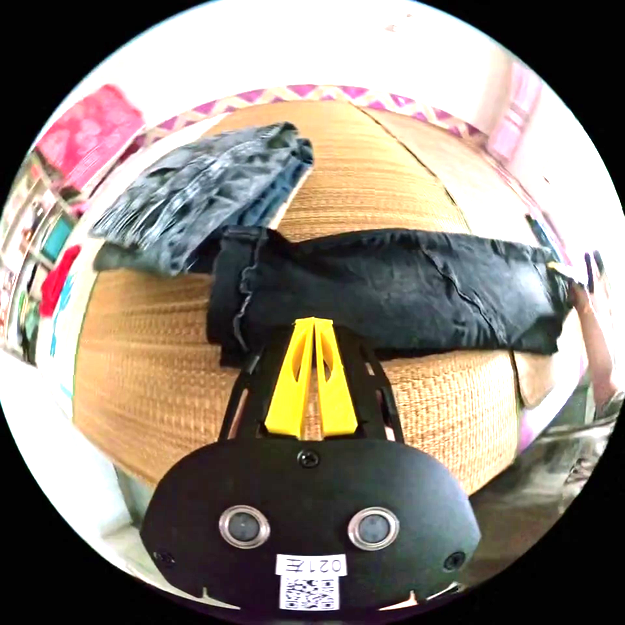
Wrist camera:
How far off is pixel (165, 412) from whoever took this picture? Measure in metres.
0.219 metres.

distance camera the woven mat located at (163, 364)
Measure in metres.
0.245 metres.

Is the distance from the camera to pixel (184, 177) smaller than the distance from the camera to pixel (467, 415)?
Yes.

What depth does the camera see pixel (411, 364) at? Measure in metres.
0.252 metres.

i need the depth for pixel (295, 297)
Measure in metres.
0.265 metres.

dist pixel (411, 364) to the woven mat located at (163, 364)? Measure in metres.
0.404 metres.

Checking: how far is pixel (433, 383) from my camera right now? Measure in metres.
0.245 metres.

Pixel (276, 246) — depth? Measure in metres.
0.280 metres.

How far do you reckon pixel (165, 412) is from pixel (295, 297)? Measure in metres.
0.286 metres.

